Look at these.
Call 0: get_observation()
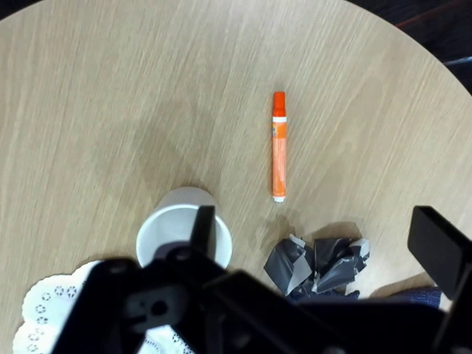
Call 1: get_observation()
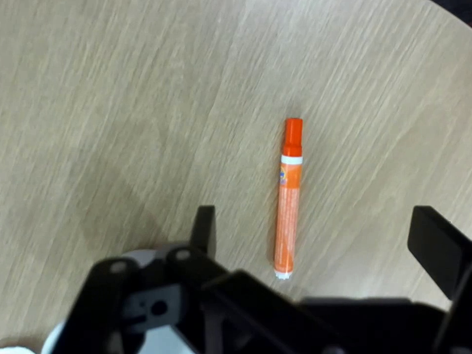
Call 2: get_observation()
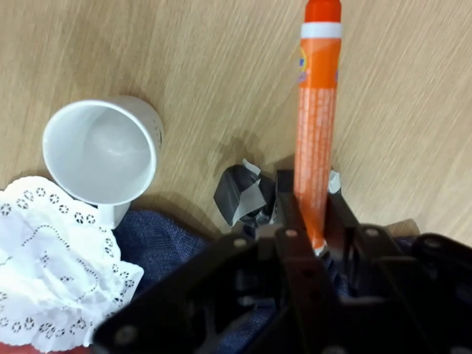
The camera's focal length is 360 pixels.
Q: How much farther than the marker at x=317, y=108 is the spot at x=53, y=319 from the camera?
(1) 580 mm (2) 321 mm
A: (2) 321 mm
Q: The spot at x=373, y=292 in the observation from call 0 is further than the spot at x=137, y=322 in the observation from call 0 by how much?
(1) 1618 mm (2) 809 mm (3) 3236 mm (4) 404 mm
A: (4) 404 mm
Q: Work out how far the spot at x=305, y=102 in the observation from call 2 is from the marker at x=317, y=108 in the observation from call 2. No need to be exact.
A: 6 mm.
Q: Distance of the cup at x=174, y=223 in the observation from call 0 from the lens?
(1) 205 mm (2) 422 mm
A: (2) 422 mm
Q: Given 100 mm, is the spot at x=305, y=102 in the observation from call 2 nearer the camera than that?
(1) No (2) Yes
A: (1) No
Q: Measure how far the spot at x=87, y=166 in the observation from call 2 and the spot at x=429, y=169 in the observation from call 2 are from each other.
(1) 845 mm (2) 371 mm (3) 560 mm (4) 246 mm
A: (2) 371 mm
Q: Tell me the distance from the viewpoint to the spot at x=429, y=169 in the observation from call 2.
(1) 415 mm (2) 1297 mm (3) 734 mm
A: (1) 415 mm
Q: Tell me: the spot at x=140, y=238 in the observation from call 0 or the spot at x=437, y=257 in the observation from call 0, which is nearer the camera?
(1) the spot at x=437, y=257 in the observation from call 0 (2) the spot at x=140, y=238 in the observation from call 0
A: (1) the spot at x=437, y=257 in the observation from call 0
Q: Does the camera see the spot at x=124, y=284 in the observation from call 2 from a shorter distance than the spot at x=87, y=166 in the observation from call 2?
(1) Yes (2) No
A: (2) No
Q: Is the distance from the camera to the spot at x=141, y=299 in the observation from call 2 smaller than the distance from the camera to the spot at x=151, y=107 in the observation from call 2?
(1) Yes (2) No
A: (1) Yes
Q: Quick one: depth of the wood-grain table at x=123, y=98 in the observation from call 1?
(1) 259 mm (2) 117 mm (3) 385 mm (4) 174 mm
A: (1) 259 mm
